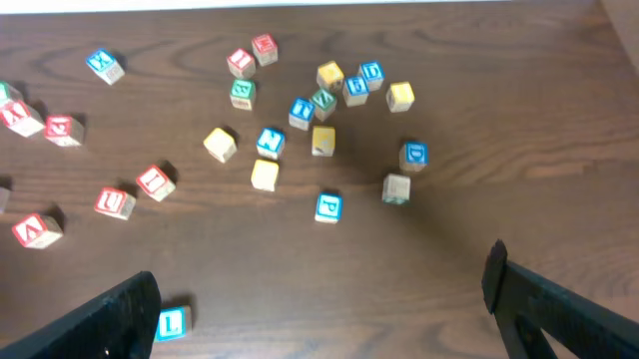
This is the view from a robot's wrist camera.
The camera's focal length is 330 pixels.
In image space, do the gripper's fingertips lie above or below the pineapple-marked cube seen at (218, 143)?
Below
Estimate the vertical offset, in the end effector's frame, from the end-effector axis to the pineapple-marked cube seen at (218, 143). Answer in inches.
Down: 2.6 inches
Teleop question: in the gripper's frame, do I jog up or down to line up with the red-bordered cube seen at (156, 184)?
Down
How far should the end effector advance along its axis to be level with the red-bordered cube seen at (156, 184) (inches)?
11.7 inches
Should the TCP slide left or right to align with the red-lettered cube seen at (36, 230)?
Left
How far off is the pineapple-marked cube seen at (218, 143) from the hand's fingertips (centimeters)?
37.4 centimeters
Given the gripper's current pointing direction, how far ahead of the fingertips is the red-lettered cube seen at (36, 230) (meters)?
0.247 meters
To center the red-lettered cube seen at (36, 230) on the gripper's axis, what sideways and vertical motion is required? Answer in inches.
Left: 13.2 inches, down: 5.7 inches
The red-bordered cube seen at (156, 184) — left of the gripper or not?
Yes
